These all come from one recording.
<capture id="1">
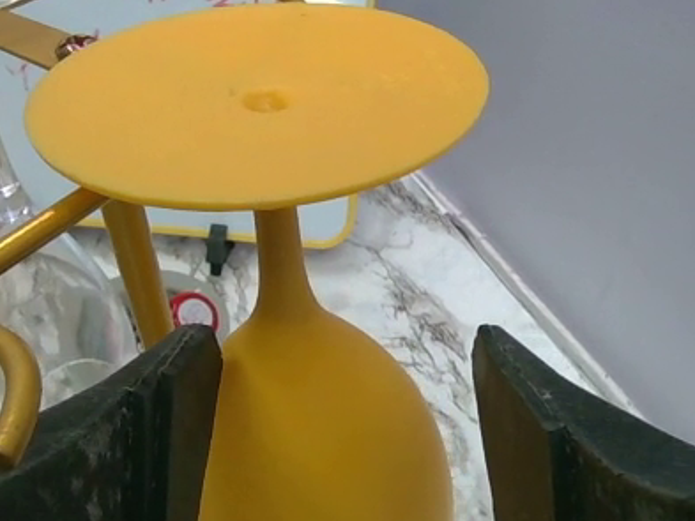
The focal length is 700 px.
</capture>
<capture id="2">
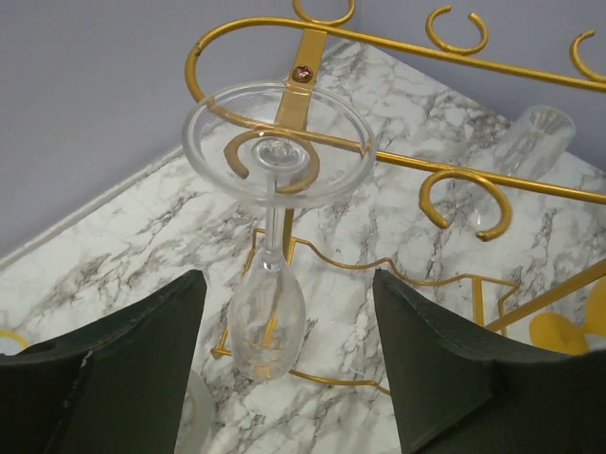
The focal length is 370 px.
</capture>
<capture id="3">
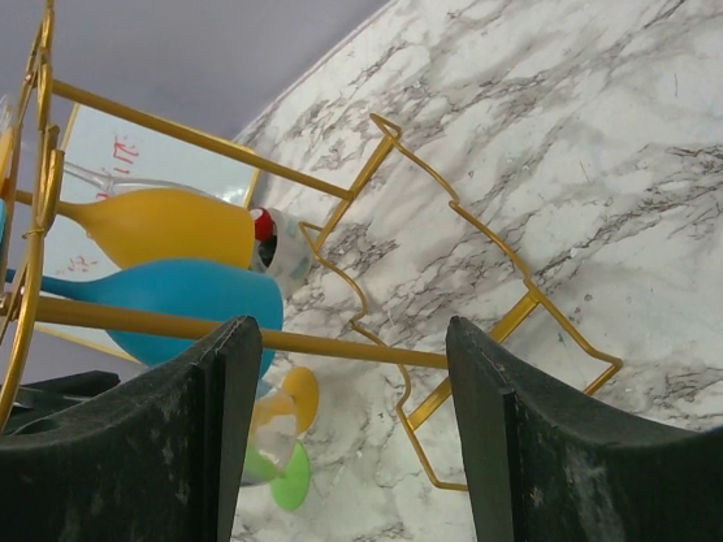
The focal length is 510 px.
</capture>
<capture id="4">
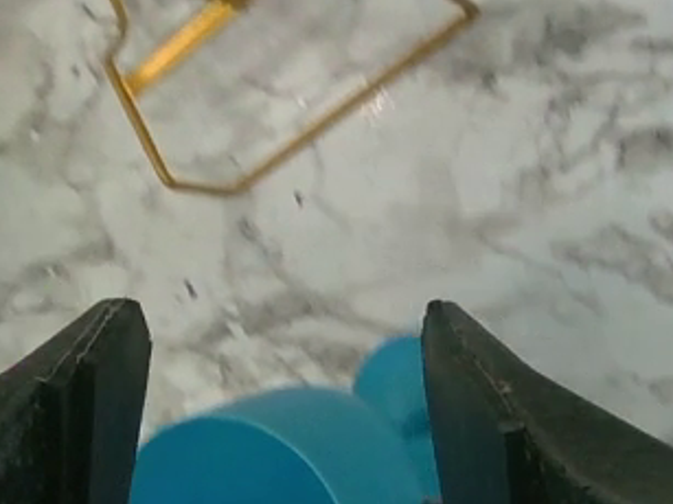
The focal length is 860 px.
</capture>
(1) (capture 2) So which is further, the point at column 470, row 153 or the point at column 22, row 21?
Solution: the point at column 470, row 153
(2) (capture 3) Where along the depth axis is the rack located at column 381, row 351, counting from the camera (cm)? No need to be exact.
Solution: 31cm
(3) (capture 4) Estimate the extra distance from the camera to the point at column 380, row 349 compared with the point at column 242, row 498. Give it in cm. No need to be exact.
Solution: 11cm
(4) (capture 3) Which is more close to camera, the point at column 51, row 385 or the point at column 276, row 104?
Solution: the point at column 51, row 385
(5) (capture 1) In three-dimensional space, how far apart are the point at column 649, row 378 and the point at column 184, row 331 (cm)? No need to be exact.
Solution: 41cm
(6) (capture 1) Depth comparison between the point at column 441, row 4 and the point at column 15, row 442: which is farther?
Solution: the point at column 441, row 4
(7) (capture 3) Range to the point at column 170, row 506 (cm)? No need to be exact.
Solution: 8cm
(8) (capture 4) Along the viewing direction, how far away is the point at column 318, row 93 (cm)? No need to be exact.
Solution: 40cm
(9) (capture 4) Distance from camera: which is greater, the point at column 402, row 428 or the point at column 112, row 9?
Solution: the point at column 112, row 9
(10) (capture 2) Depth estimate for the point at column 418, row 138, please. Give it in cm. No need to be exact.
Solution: 65cm
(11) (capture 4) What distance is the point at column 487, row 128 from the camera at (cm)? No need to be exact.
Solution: 37cm
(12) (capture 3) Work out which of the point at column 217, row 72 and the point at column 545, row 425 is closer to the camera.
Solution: the point at column 545, row 425
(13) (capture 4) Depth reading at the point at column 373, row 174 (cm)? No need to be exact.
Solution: 39cm
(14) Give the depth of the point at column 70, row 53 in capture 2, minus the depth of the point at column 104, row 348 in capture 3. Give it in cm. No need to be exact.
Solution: -37cm
